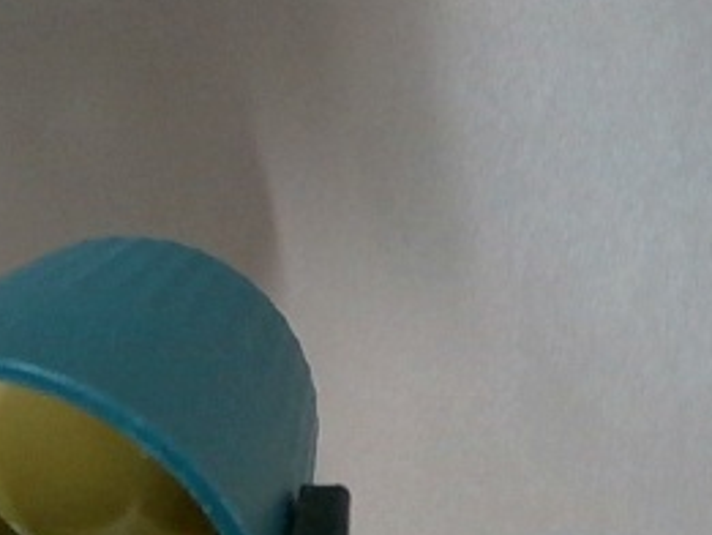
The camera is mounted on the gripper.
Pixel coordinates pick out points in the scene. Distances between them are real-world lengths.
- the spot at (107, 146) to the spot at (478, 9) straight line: 10 centimetres
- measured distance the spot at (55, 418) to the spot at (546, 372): 13 centimetres
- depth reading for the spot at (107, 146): 27 centimetres
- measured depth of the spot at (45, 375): 13 centimetres
